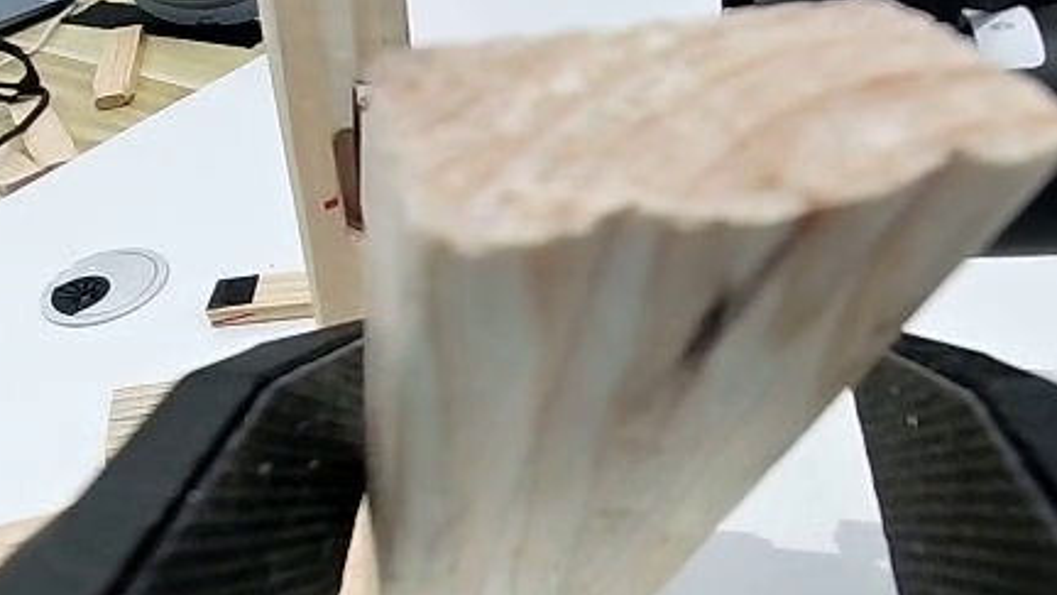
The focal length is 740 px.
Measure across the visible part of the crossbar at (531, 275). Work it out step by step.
True size ≈ 5.4 cm
Endpoints: (362, 116), (754, 485)
Size in pixels = √((754 − 362)² + (485 − 116)²) = 538 px
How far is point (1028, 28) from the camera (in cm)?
14.1
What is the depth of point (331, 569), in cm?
8.1
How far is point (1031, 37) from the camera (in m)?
0.141
